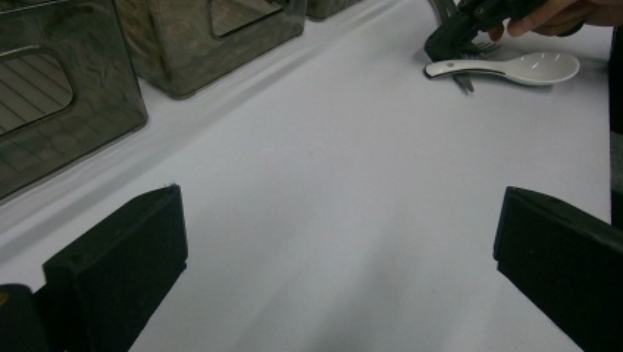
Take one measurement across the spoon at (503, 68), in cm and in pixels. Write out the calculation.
Real size: about 13.2 cm
Edge pixels: (425, 68), (578, 68)
Size in pixels = 578 - 425 = 153 px
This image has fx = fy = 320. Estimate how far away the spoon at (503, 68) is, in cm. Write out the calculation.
Depth = focal length * real size / size in pixels = 320 * 13.2 / 153 = 27.6 cm
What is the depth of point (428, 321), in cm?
14.2
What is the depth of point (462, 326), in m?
0.143
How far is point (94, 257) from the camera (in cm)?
5.6
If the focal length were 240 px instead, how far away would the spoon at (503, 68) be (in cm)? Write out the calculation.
Depth = focal length * real size / size in pixels = 240 * 13.2 / 153 = 20.7 cm
